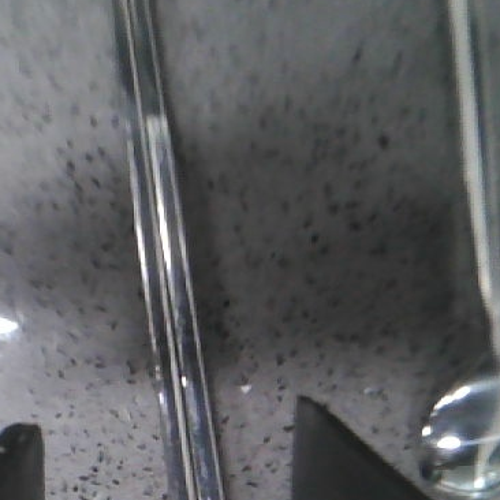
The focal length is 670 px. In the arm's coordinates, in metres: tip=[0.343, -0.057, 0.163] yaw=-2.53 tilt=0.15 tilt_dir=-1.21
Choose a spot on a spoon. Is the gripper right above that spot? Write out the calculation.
Spoon: at (489, 431)
Spot straight below the gripper: (166, 370)
Offset right in the image ≈ 0.084 m
Offset up in the image ≈ -0.021 m
Image right, in the arm's axes = (cos(yaw), sin(yaw)) = (cos(-2.53), sin(-2.53)) = (-0.819, -0.574)
Image up, in the arm's axes = (-sin(yaw), cos(yaw)) = (0.574, -0.819)
Move = offset right × image right + offset up × image up = 0.084 × (-0.819, -0.574) + (-0.021) × (0.574, -0.819) = (-0.081, -0.031) m
Target = tip + move = (0.343, -0.057) + (-0.081, -0.031) = (0.262, -0.088) m
Length of the move = √((-0.081)² + (-0.031)²) = 0.087 m
Lined up (within 0.02 m)? 0.087 ≥ 0.02, so no
